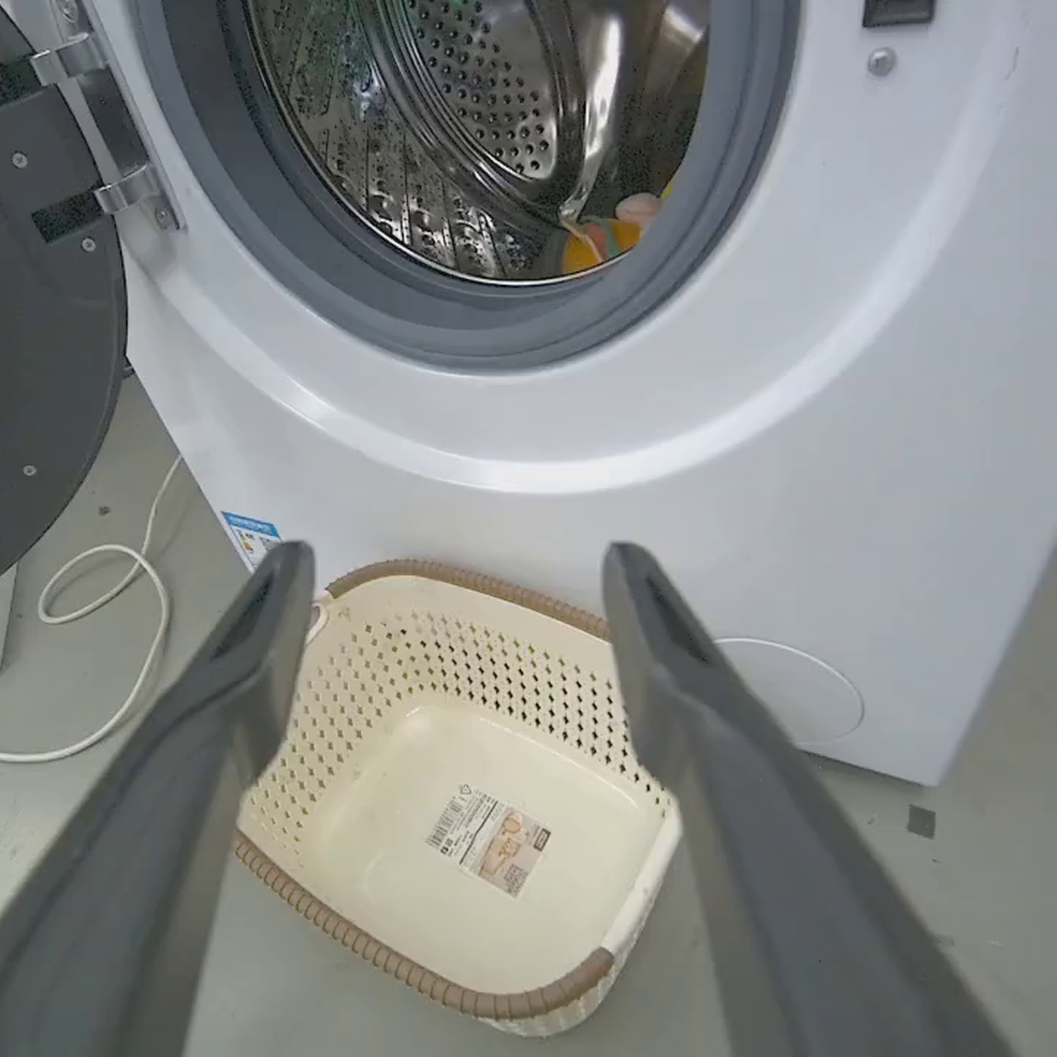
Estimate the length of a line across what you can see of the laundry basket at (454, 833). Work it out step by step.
Physical size: about 25.2 cm
Opposite edges: (398, 978), (546, 597)
Size in the image = sqrt((546 - 398)^2 + (978 - 597)^2) = 409 px
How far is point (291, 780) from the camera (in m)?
0.552
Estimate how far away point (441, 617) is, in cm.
57.2
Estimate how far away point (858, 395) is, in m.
0.314
